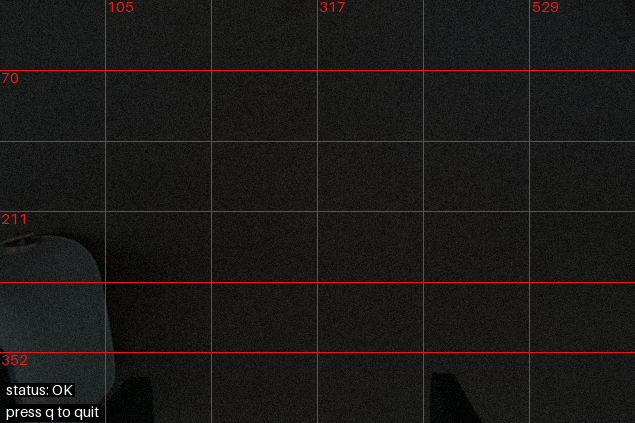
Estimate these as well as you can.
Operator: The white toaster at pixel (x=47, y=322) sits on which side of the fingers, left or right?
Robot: Left
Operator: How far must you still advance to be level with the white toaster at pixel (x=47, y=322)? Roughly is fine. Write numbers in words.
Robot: Thirty centimetres
